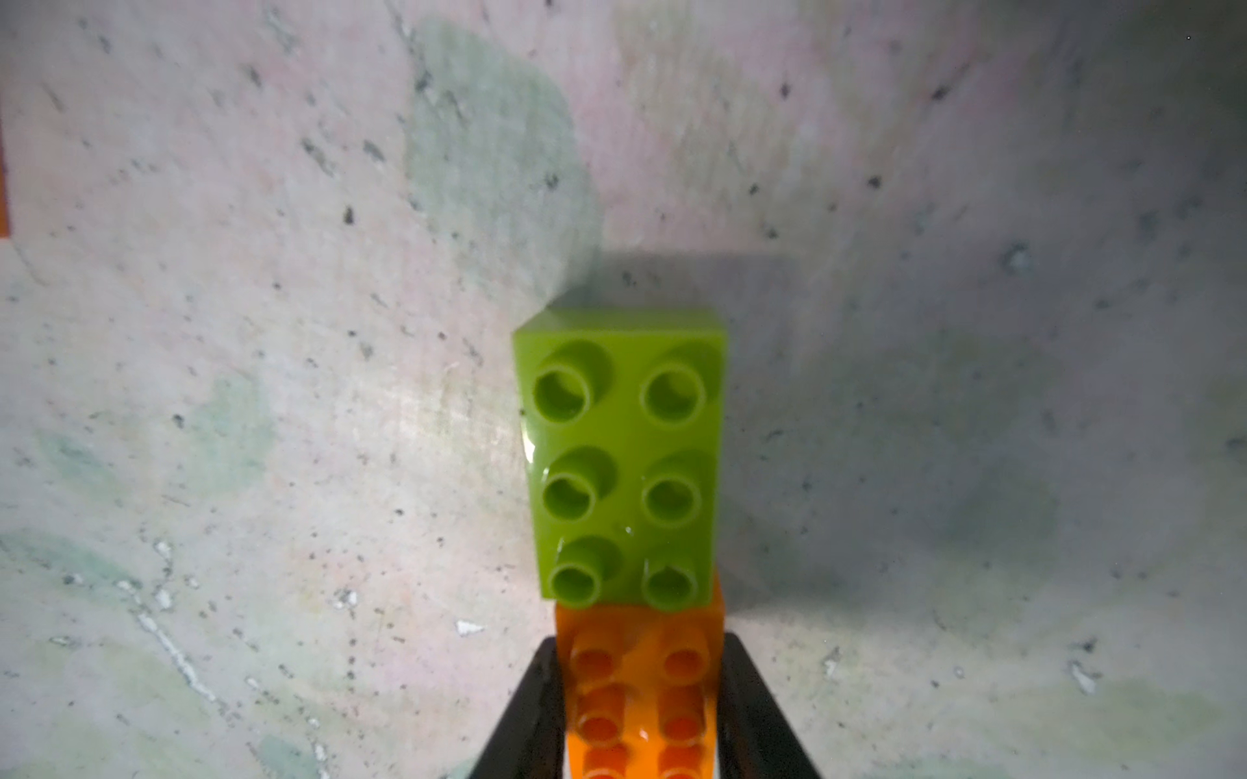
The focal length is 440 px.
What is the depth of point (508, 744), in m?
0.07
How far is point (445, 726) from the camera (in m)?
0.12
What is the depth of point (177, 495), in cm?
10.3
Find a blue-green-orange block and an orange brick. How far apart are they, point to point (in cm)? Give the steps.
Blue-green-orange block: pixel (617, 439), depth ≈ 6.7 cm
Orange brick: pixel (638, 655), depth ≈ 8.0 cm
Offset in the image plane ≈ 3.8 cm
Depth offset = 8.0 - 6.7 = 1.3 cm
Straight-line distance = √(offset in the image plane² + depth offset²) = √(3.8² + 1.3²) = 4.0 cm
